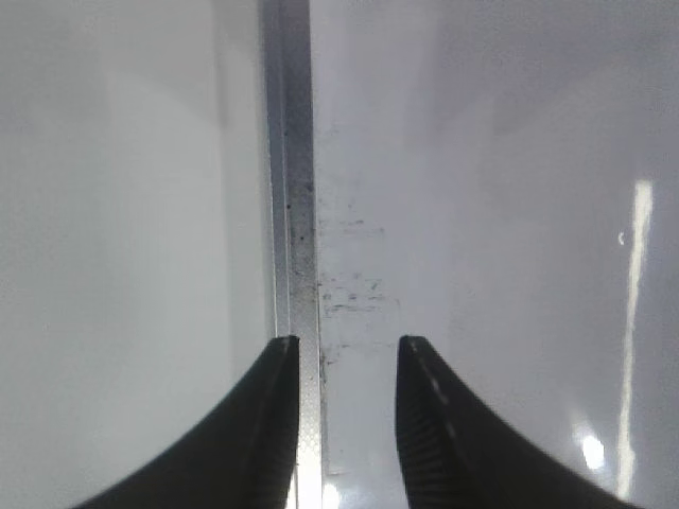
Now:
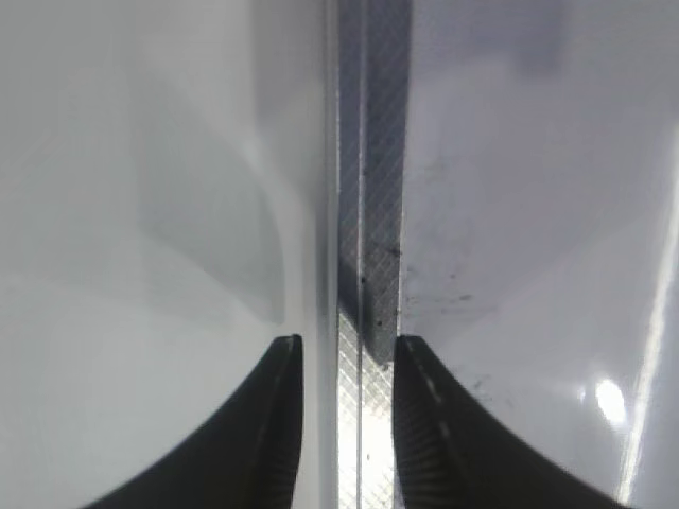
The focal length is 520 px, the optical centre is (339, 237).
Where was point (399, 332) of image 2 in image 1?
[318, 249]
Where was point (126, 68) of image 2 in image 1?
[139, 71]
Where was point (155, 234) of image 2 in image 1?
[153, 177]
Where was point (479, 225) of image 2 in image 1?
[366, 175]
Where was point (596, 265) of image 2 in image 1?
[448, 204]
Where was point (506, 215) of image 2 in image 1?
[384, 169]
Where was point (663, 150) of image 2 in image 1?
[483, 127]
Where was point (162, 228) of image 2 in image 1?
[158, 173]
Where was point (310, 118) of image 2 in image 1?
[253, 103]
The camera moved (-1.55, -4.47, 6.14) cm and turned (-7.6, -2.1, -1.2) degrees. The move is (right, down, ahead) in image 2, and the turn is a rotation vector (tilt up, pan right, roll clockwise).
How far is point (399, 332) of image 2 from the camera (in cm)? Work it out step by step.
Match in image 1: (318, 249)
Lens distortion: small
Corrected for the turn = (318, 249) rotated by (7.6, 2.1, 1.2) degrees = (338, 180)
Shift in y = 180 - 332 = -152 px
Pixels from centre = 180 - 237 = -57 px
Depth = (focal length * move down - pixels from centre * move ahead) / shift = (520 * (-4.47) - (-57) * 6.14) / (-152) = (-2324.4 - (-349.98)) / (-152) = -1974.42 / (-152) = 13.0 cm
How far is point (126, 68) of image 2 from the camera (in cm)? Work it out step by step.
Match in image 1: (139, 71)
Lens distortion: small
Corrected for the turn = (139, 71) rotated by (7.6, 2.1, 1.2) degrees = (155, -10)
Shift in y = -10 - 68 = -78 px
Pixels from centre = -10 - 237 = -247 px
Depth = (focal length * move down - pixels from centre * move ahead) / shift = (520 * (-4.47) - (-247) * 6.14) / (-78) = (-2324.4 - (-1516.58)) / (-78) = -807.82 / (-78) = 10.4 cm
